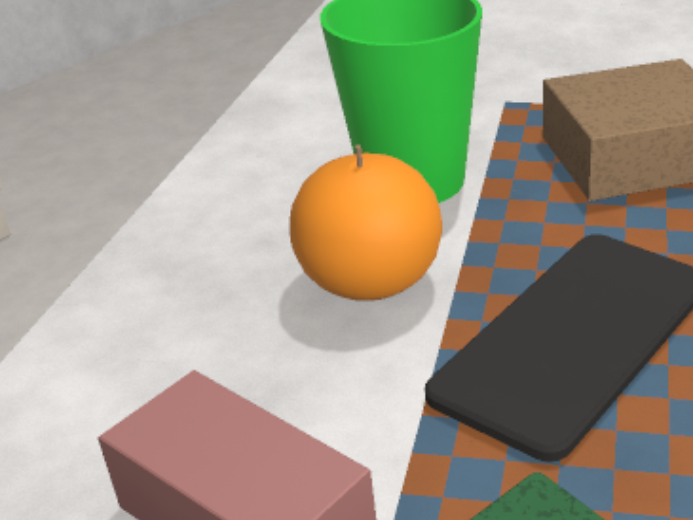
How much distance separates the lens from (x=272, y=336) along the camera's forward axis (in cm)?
48.6

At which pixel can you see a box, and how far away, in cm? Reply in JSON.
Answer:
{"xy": [640, 128], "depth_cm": 53.4}

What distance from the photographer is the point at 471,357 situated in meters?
0.446

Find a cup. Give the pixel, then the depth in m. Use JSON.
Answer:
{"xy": [411, 78], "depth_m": 0.509}

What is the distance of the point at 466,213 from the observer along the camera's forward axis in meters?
0.554

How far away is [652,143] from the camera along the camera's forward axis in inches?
21.15

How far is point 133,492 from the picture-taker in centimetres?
39.3

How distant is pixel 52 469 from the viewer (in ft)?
1.418

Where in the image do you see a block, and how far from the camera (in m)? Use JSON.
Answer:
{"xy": [243, 494], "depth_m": 0.358}

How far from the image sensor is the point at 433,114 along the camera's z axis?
1.723 feet
